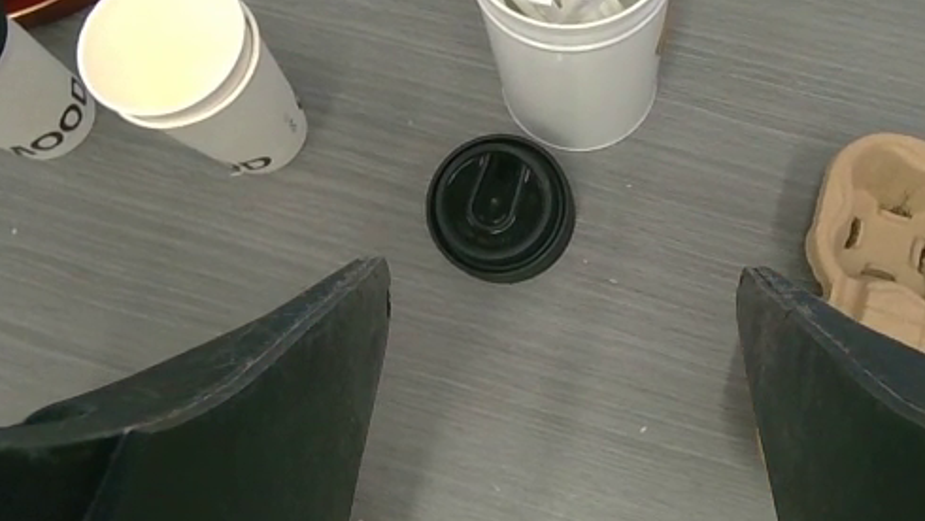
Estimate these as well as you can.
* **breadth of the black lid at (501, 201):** 9.0 centimeters
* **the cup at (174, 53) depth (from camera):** 38.2 centimeters
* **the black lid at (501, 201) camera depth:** 43.8 centimeters
